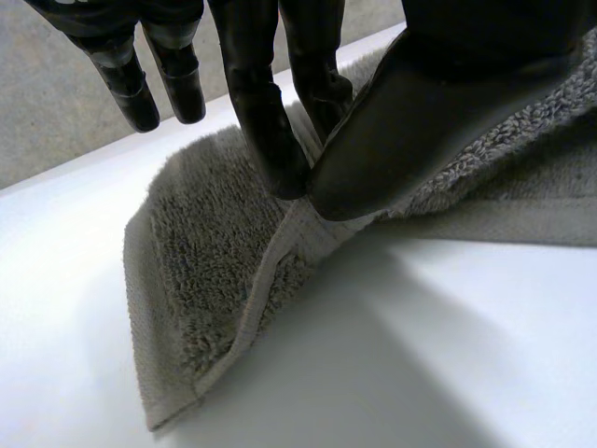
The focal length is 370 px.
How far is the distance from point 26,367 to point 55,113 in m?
0.451

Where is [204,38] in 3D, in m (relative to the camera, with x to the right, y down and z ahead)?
(-0.151, -0.301, 0.580)

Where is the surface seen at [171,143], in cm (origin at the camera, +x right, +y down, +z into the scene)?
(-17.4, -11.4, 49.5)

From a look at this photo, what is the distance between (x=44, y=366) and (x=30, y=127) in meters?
0.457

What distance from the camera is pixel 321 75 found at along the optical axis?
15.6 centimetres

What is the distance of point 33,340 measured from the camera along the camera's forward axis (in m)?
0.236

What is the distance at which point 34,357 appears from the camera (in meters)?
0.226

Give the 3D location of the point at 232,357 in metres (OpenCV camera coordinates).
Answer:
(-0.034, 0.068, 0.189)

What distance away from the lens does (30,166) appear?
1.804ft

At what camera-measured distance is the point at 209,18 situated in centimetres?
57.3

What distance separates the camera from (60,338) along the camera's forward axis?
0.234 meters

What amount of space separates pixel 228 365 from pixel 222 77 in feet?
1.778

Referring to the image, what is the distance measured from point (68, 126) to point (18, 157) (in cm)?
8.5

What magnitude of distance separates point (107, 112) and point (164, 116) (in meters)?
0.084

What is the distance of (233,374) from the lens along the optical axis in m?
0.188

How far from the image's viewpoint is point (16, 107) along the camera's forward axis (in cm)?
51.7

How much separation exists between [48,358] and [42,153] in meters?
0.447

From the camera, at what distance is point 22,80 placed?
1.669 feet
